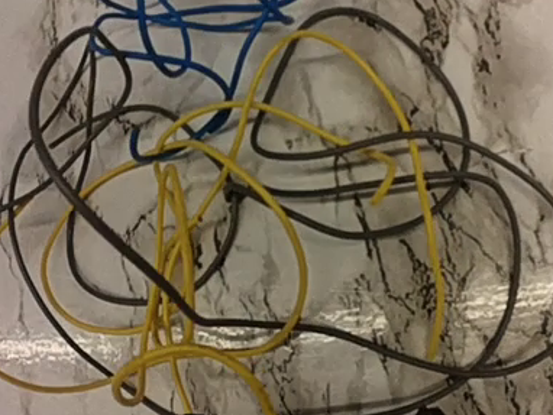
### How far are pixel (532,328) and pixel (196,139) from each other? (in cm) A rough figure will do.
11

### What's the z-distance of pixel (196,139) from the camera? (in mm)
146

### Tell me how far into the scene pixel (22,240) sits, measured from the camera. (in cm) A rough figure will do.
16

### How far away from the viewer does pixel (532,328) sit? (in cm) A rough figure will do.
11

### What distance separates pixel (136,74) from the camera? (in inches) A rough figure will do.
6

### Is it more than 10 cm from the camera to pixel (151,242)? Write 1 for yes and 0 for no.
1

